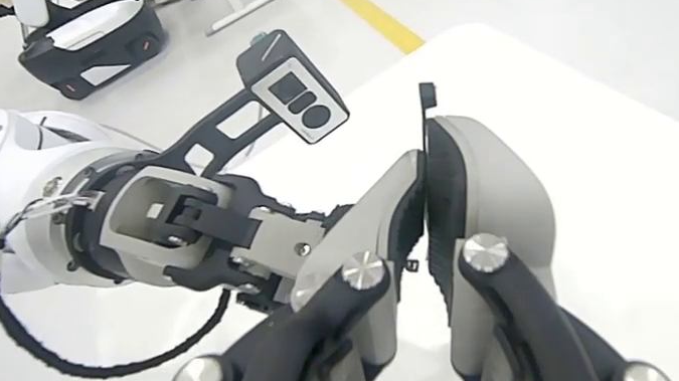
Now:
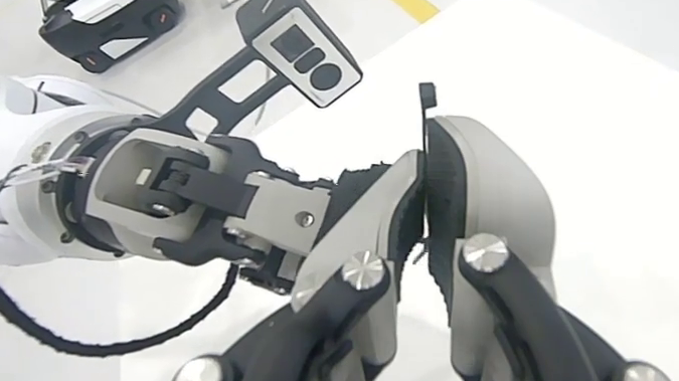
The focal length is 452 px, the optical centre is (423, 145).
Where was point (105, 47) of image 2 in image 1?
[85, 74]
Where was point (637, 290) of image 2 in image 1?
[609, 313]
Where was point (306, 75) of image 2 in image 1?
[298, 115]
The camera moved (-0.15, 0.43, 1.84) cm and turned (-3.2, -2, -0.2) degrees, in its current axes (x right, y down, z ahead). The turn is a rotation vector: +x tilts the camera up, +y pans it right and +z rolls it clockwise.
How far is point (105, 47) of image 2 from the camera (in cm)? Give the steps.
Match in image 1: (85, 74)
Lens distortion: small
Without the rotation = (85, 74) rotated by (3.2, 2, 0.2) degrees = (106, 49)
Disparity in y = 49 − 47 = 2 px, too small to triangulate
Estimated depth ≈ 253.0 cm
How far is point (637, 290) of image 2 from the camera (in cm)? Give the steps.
Match in image 1: (609, 313)
Lens distortion: small
Without the rotation = (609, 313) rotated by (3.2, 2, 0.2) degrees = (623, 288)
Disparity in x = 623 − 637 = -14 px
Pixels from centre = 623 − 423 = 200 px
Depth = (focal length × move right − pixels from centre × move ahead) ÷ disparity = (452 × (-0.15) − 200 × 1.84) ÷ (-14) = (-67.8 − 368) ÷ (-14) = -435.8 ÷ (-14) = 31.1 cm
